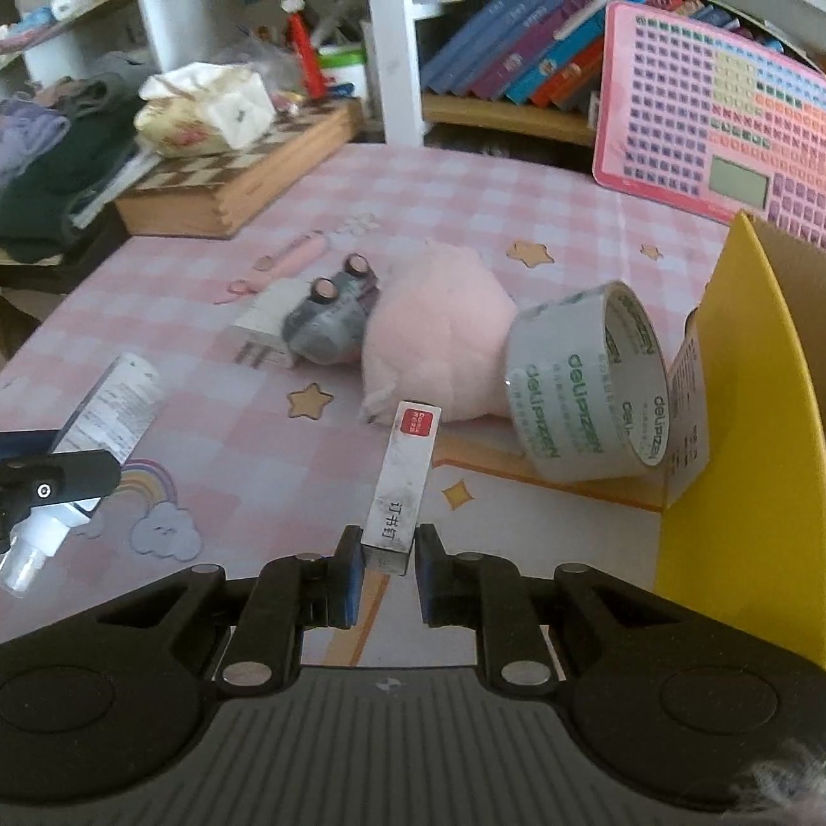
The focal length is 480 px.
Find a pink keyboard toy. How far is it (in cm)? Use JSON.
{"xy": [713, 124], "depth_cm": 31.3}
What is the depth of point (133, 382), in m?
0.180
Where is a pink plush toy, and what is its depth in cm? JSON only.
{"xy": [441, 316], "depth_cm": 19.4}
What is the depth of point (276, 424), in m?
0.253
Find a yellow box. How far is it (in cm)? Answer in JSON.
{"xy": [784, 549], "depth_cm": 8.8}
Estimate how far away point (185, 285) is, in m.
0.345
